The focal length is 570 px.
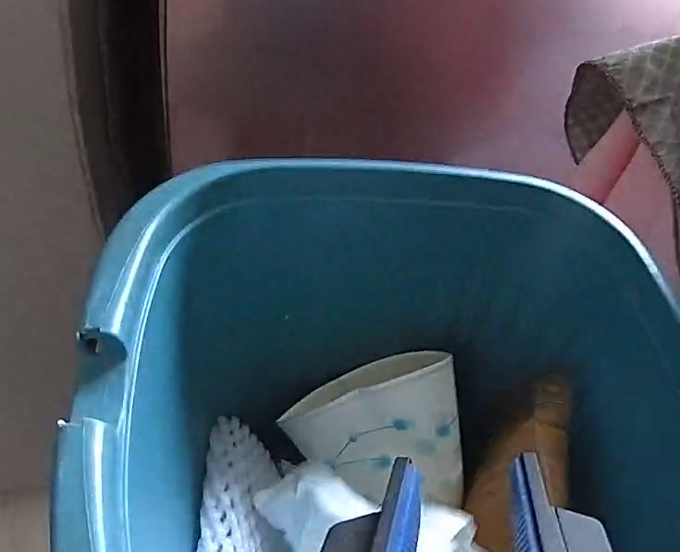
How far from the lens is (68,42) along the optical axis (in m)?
0.303

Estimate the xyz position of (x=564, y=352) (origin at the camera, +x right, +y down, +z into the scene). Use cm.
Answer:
(9.3, 3.2, 22.3)

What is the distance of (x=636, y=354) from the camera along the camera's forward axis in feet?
0.604

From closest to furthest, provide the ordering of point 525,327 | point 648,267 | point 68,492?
point 68,492
point 648,267
point 525,327

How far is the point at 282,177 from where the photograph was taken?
0.200 metres

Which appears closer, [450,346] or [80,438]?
[80,438]

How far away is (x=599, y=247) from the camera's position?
0.669 feet

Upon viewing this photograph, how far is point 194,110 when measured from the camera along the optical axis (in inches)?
17.50

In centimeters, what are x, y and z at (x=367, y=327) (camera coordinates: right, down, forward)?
(1.2, 2.3, 25.1)

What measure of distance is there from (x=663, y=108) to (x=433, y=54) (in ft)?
0.693

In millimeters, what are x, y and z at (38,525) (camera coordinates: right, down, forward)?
(-461, 338, 691)

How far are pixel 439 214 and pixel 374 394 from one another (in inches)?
3.48

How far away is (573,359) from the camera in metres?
0.220

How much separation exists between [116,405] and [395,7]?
1.195 ft

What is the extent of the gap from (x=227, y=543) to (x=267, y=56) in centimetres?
34.5

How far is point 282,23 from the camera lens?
39.9 cm

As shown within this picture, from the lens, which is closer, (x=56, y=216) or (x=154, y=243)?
(x=154, y=243)

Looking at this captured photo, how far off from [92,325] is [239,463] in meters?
0.125

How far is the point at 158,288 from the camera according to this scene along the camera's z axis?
0.177 meters

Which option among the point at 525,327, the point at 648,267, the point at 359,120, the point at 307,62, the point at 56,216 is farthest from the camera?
the point at 359,120

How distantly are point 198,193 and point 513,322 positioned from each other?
0.141m

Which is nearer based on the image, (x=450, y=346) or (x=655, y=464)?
(x=655, y=464)

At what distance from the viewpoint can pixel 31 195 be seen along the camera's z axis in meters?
0.358
